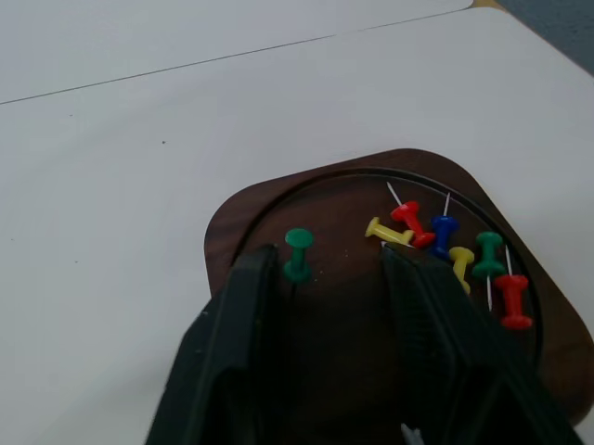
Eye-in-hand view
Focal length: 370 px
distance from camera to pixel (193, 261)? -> about 12.1 centimetres
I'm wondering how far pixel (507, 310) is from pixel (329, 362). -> about 5.7 centimetres
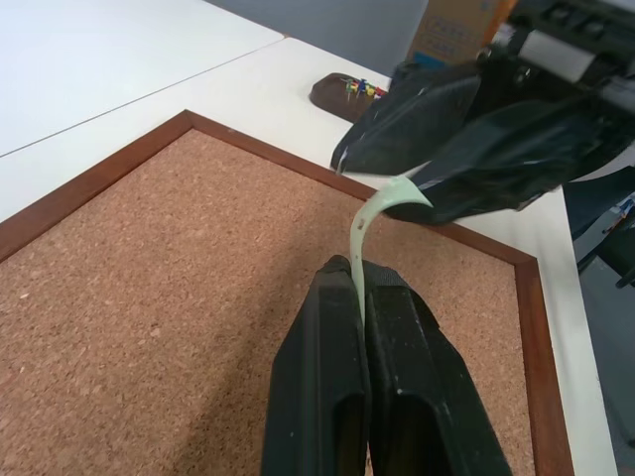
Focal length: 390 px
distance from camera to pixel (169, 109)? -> about 32.4 centimetres
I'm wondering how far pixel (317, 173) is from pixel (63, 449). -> about 22.0 centimetres
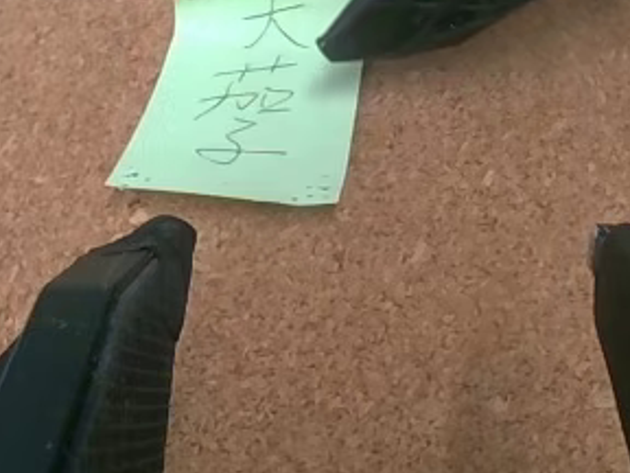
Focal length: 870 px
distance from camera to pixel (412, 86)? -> about 20.3 centimetres
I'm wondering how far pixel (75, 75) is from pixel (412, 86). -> about 8.3 centimetres
